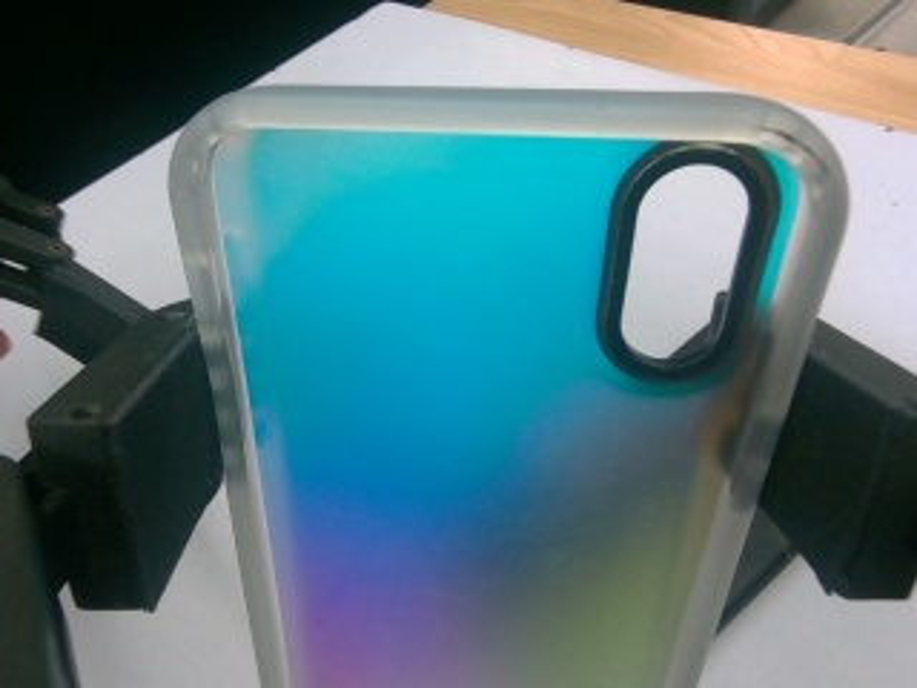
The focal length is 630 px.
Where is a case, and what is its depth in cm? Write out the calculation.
Position in the image: (462, 431)
Opposite edges: (213, 387), (795, 387)
Size in pixels = 795 - 213 = 582 px
Real size ~ 7.8 cm
Distance = focal length * real size / size in pixels = 630 * 7.8 / 582 = 8.4 cm
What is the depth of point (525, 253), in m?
0.076
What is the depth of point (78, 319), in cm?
17.4
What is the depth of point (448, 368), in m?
0.083
